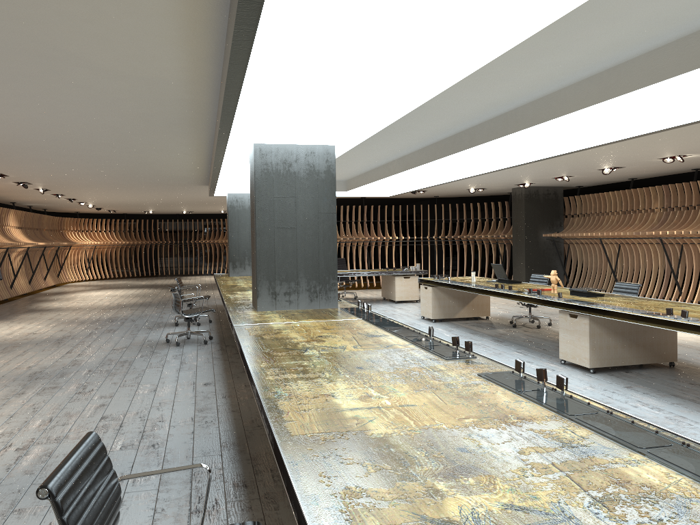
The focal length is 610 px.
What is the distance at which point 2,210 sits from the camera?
16.3m

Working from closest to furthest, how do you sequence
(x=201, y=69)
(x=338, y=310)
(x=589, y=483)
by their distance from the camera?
(x=589, y=483), (x=201, y=69), (x=338, y=310)

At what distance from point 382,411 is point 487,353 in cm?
544

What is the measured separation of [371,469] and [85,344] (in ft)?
26.5

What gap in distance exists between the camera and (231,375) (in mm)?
6762

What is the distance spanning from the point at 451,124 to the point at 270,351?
3819 millimetres

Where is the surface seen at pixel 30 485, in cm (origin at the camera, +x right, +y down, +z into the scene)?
(-199, 145, 378)

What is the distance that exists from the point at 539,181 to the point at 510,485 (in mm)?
13075

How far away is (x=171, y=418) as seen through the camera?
517 cm

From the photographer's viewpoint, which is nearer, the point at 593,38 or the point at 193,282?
the point at 593,38

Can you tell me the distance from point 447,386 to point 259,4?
202cm

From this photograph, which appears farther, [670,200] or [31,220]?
[31,220]

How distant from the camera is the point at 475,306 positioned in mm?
10936

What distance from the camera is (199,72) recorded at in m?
4.59

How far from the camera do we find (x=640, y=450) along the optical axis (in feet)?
6.85

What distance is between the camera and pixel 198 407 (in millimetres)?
5471

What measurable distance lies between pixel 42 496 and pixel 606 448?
1.80m

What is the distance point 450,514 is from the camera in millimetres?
1648

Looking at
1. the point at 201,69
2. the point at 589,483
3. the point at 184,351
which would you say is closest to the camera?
the point at 589,483

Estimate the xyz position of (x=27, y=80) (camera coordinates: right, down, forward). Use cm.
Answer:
(-251, -134, 472)

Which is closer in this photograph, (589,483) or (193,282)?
(589,483)

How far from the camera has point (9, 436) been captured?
4736 mm

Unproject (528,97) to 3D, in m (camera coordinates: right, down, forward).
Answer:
(1.63, -1.41, 5.54)
